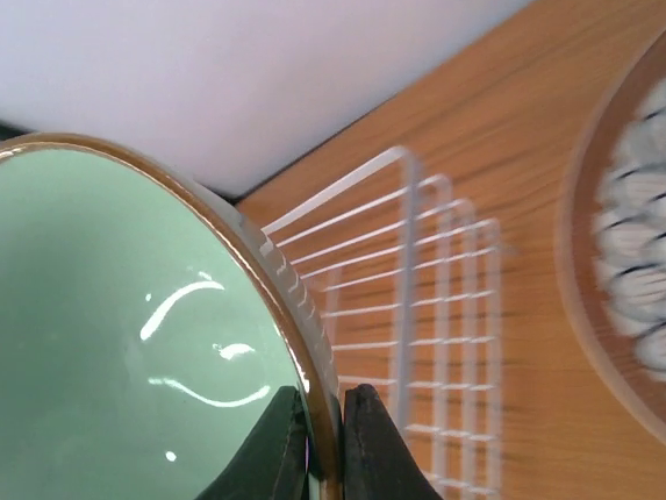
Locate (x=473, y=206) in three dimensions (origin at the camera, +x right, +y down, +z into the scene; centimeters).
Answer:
(11.2, -3.5, 36.4)

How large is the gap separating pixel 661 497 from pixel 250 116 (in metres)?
0.555

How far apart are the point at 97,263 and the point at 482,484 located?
0.275m

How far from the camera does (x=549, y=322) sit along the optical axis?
0.938 ft

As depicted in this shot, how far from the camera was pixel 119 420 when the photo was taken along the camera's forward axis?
0.453ft

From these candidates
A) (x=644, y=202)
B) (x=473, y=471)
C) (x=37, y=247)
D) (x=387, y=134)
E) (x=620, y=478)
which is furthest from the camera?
(x=387, y=134)

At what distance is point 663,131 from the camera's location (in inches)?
8.10

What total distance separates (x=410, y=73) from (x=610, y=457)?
0.387 m

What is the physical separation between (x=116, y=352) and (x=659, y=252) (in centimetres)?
22.2

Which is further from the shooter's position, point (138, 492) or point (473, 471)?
point (473, 471)

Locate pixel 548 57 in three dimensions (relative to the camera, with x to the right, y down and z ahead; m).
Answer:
(0.160, -0.144, 0.339)

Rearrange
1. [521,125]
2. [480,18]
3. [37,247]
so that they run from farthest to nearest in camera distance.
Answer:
[480,18] → [521,125] → [37,247]

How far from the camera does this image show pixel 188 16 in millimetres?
437

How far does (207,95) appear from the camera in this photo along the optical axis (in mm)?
569

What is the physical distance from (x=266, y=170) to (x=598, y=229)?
0.609 m

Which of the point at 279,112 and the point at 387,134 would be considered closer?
the point at 387,134

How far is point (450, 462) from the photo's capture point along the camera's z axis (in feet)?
1.049

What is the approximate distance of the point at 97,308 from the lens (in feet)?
0.447

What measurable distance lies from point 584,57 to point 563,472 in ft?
0.877

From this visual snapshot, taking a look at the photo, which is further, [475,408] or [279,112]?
[279,112]

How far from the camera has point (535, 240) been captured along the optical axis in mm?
310

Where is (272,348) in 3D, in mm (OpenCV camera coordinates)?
(-16, 26, 122)

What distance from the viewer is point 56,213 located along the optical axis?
0.116 meters
